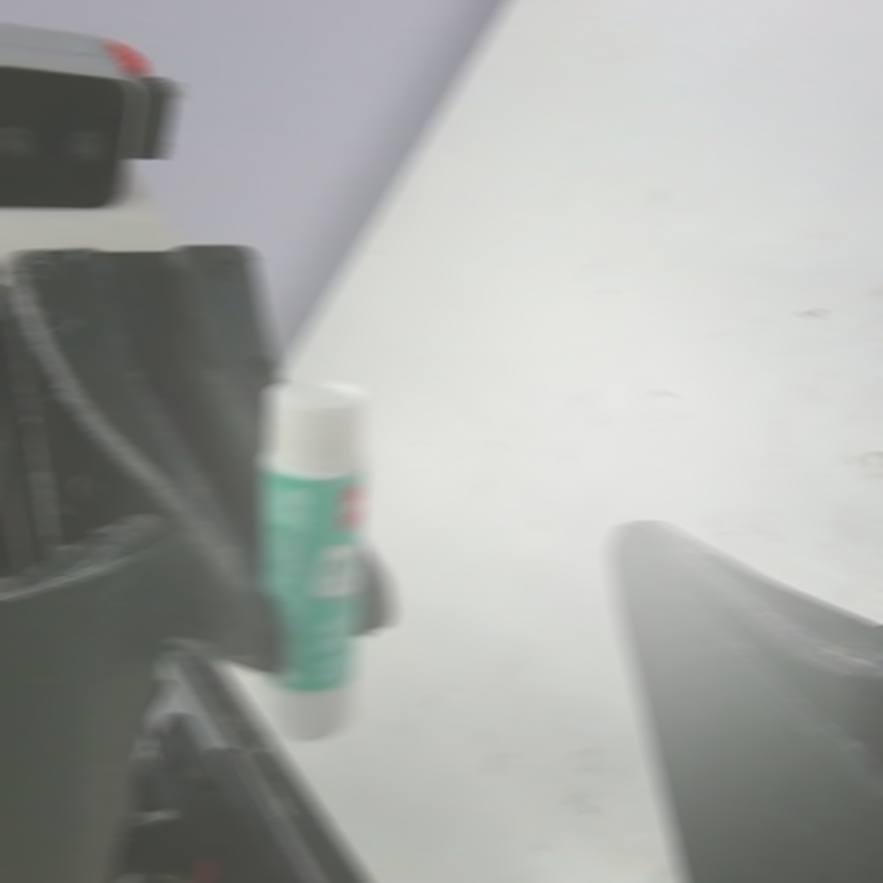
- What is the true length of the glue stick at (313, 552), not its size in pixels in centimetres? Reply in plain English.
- Estimated 7.3 cm.
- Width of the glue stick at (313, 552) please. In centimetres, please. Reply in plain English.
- 1.9 cm or so.
